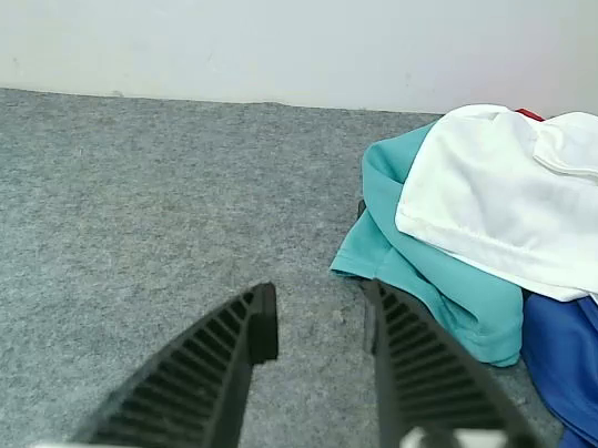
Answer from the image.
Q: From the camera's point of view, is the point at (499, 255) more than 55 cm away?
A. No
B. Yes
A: A
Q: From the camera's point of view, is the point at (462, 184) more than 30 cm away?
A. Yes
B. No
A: A
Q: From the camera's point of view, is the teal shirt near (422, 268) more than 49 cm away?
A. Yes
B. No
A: B
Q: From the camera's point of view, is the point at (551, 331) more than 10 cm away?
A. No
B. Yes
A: B
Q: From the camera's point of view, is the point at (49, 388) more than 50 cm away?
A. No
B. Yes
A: A
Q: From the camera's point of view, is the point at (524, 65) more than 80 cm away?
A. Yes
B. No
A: B
